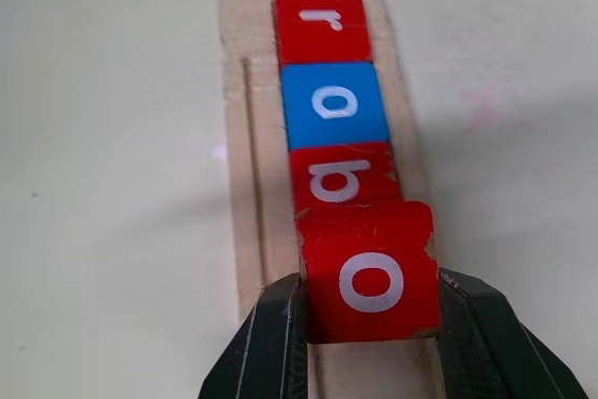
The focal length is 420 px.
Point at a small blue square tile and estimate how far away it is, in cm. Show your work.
Pixel: (331, 100)
Edge pixels: (285, 108), (382, 99)
Size in the image = sqrt((382 - 285)^2 + (108 - 99)^2) = 97 px
True size: about 3.2 cm
Distance from the camera = focal length * true size / size in the image = 420 * 3.2 / 97 = 13.9 cm
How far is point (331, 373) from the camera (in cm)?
12.4
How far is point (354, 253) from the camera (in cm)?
9.5
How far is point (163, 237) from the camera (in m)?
0.139
